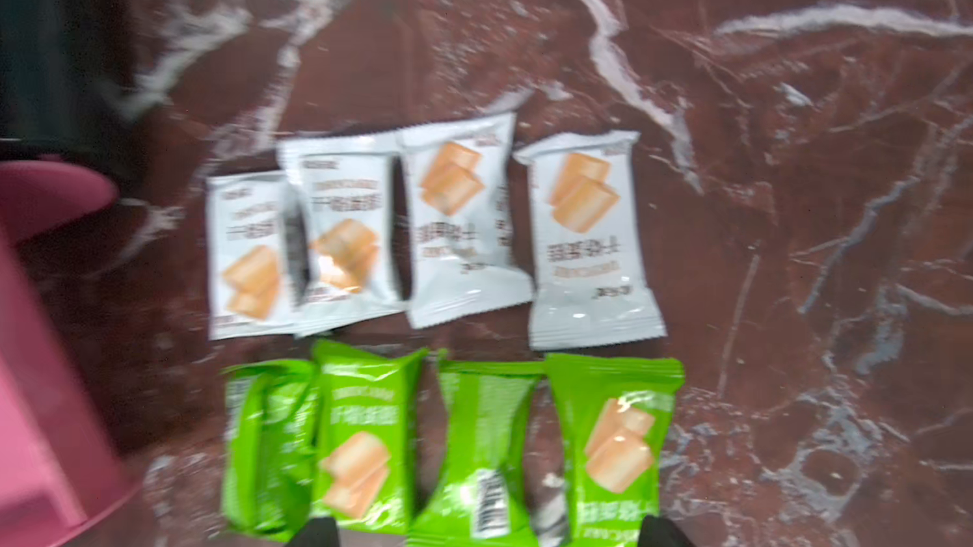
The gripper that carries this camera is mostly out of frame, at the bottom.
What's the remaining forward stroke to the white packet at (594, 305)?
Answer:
0.103 metres.
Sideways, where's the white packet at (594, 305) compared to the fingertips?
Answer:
Right by 0.045 metres.
